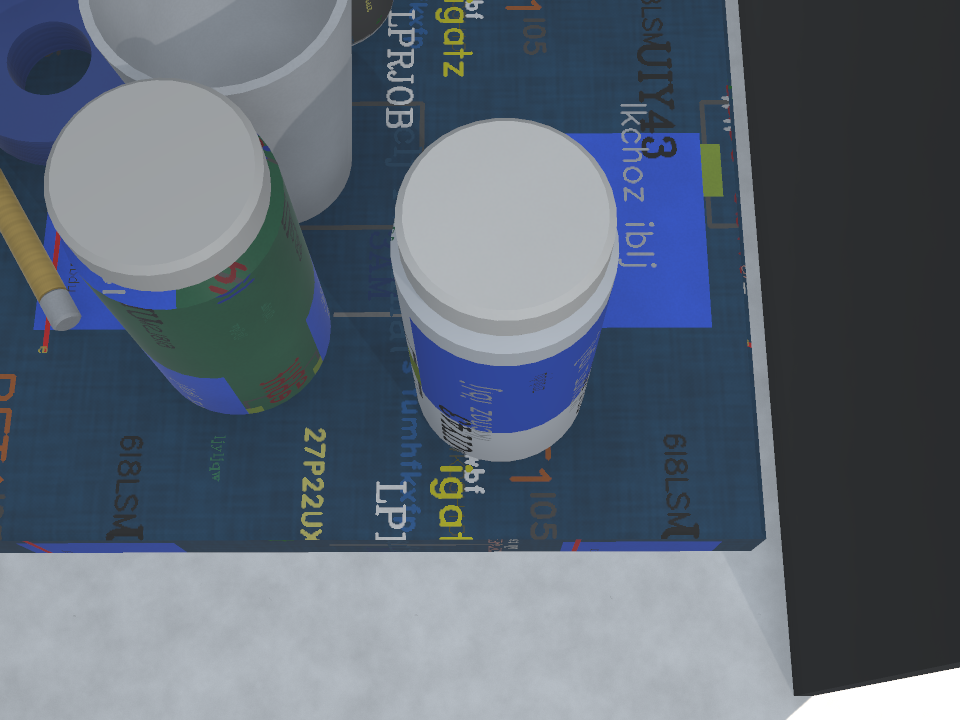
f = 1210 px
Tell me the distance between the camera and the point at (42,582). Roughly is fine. Depth: 52 in.
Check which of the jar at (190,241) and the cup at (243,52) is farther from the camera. It would be the cup.
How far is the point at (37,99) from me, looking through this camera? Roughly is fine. Around 18 in.
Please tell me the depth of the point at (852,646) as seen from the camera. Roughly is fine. Maybe 42 in.
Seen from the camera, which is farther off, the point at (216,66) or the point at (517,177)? That's the point at (216,66).
